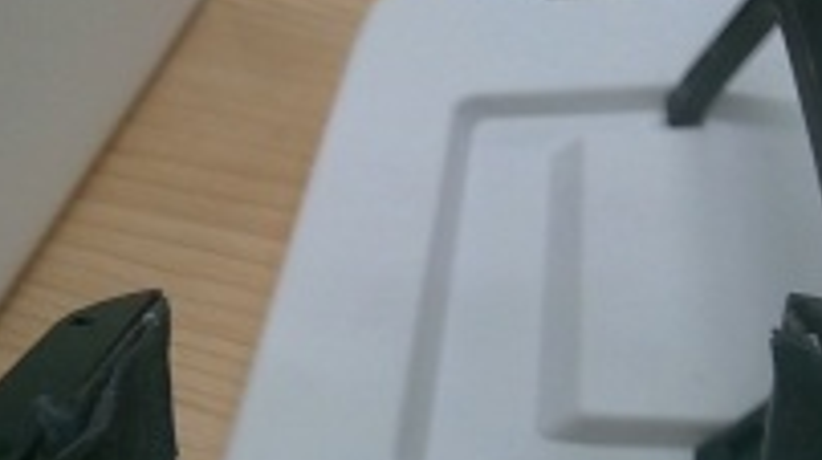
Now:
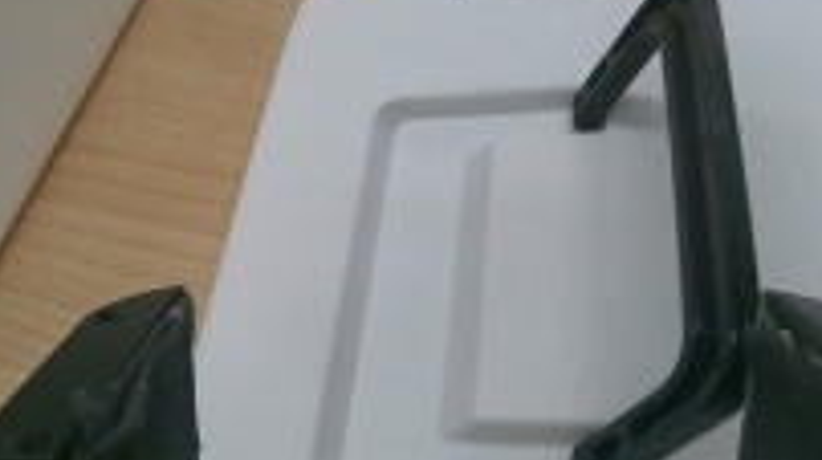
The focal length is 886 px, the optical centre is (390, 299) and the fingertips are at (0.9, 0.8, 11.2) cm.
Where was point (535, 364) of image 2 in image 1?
[646, 359]
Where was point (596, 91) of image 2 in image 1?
[693, 88]
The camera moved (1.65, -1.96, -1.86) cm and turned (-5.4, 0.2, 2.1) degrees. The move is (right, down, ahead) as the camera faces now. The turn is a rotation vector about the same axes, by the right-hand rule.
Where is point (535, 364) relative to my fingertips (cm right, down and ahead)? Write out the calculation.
Match in image 1: (646, 359)
Lens distortion: small
Without the rotation = (646, 359) rotated by (5.4, -0.2, -2.1) degrees = (643, 266)
Shift in x = 643 - 535 = 108 px
Pixels from centre = 643 - 390 = 253 px
Depth = (focal length · move right - pixels from centre · move ahead) / shift = (886 · 1.65 - 253 · (-1.86)) / 108 = (1461.9 - (-470.58)) / 108 = 1932.48 / 108 = 17.9 cm
Right of the camera = (x - centre x) · depth / focal length = (535 - 390) · 17.9 / 886 = 2.9 cm
Down from the camera = (y - centre y) · depth / focal length = (364 - 299) · 17.9 / 886 = 1.3 cm
Offset = (right, down, depth) - fingertips = (2.9, 1.3, 17.9) - (0.9, 0.8, 11.2) = (2.0, 0.5, 6.7) cm
Between the fingers? no
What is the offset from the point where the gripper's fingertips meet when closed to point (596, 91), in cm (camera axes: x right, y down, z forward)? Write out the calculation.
Match in image 1: (693, 88)
Lens distortion: small
Without the rotation = (693, 88) rotated by (5.4, -0.2, -2.1) degrees = (688, -14)
Shift in y = -14 - 91 = -105 px
Pixels from centre = -14 - 299 = -313 px
Depth = (focal length · move down - pixels from centre · move ahead) / shift = (886 · (-1.96) - (-313) · (-1.86)) / (-105) = (-1736.56 - 582.18) / (-105) = -2318.74 / (-105) = 22.1 cm
Right of the camera = (x - centre x) · depth / focal length = (596 - 390) · 22.1 / 886 = 5.1 cm
Down from the camera = (y - centre y) · depth / focal length = (91 - 299) · 22.1 / 886 = -5.2 cm
Offset = (right, down, depth) - fingertips = (5.1, -5.2, 22.1) - (0.9, 0.8, 11.2) = (4.2, -6.0, 10.9) cm
Between the fingers? no
